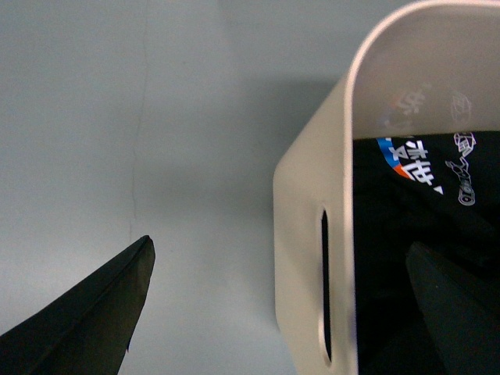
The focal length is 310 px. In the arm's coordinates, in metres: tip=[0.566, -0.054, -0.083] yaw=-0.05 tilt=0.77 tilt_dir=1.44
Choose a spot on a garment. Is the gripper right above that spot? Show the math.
Garment: pixel (391, 218)
Where the gripper would land: (237, 262)
Gap right in the picture ≈ 0.145 m
Gap up in the picture ≈ 0.044 m
Picture right, in the arm's axes = (cos(yaw), sin(yaw)) = (cos(-0.05), sin(-0.05)) = (0.999, -0.050)
Picture up, in the arm's axes = (-sin(yaw), cos(yaw)) = (0.050, 0.999)
Move = gap right × picture right + gap up × picture up = 0.145 × (0.999, -0.050) + 0.044 × (0.050, 0.999) = (0.147, 0.037) m
Target = tip + move = (0.566, -0.054) + (0.147, 0.037) = (0.713, -0.017) m
Length of the move = √(0.147² + 0.037²) = 0.152 m
Lined up (within 0.02 m)? 0.152 ≥ 0.02, so no
